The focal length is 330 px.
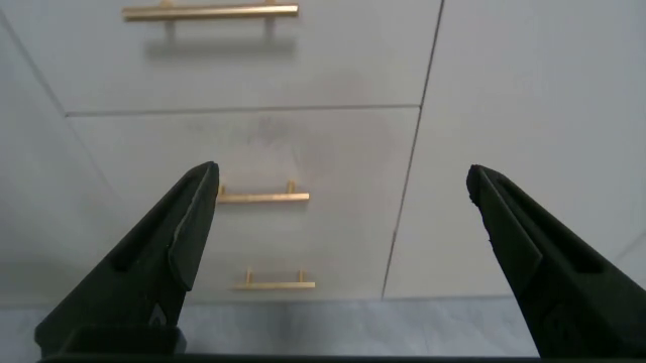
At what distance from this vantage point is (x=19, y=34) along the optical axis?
0.961ft

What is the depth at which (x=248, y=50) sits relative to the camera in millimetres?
306

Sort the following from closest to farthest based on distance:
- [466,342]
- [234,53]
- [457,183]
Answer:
[234,53]
[457,183]
[466,342]

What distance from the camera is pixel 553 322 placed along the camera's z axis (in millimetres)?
78

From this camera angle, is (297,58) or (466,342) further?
(466,342)

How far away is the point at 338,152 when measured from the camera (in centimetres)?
39.5

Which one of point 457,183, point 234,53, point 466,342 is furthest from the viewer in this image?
point 466,342

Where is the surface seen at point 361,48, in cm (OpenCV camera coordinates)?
(3.8, -12.4, 30.7)

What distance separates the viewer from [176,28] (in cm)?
29.0

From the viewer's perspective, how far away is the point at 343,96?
342mm

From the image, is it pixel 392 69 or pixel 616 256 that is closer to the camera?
pixel 392 69

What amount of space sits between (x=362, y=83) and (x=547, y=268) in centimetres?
28.0

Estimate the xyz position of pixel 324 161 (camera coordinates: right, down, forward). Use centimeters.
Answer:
(0.4, -2.4, 40.4)

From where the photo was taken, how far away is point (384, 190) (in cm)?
44.3

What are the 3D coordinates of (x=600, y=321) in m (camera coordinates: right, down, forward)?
(0.055, 0.027, 0.064)

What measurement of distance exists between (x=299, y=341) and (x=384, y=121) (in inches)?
21.79

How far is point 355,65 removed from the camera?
1.044ft

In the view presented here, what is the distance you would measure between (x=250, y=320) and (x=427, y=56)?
26.53 inches

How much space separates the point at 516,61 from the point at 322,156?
8.76 inches

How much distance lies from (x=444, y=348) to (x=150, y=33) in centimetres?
73.9

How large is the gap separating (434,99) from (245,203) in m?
0.276

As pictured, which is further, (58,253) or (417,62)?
(58,253)

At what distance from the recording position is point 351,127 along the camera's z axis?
1.212 feet
